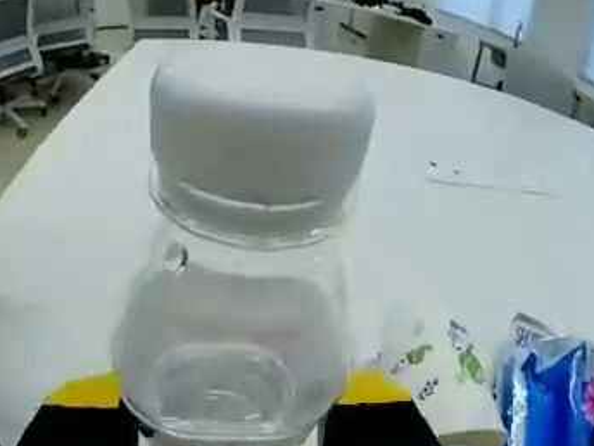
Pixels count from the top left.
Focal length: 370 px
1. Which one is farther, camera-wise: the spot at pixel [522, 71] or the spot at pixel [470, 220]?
spot at pixel [522, 71]
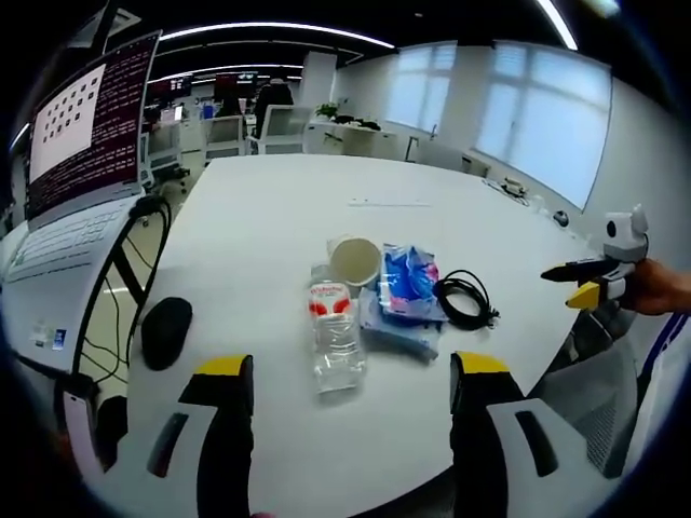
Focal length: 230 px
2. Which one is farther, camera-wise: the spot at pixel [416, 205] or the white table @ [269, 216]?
spot at pixel [416, 205]
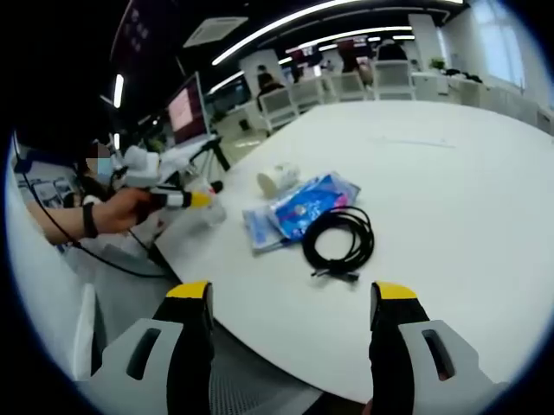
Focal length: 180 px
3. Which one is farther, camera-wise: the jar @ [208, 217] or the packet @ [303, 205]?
jar
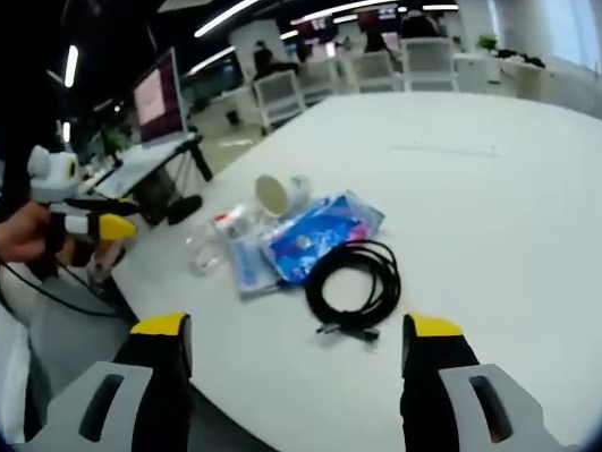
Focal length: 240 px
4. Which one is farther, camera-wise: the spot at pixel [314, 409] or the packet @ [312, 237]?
packet @ [312, 237]
